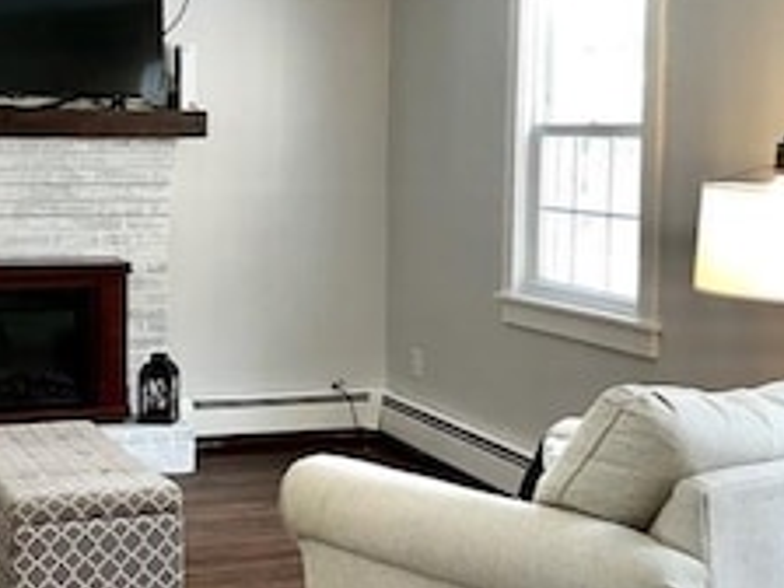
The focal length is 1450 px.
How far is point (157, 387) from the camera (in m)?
6.234
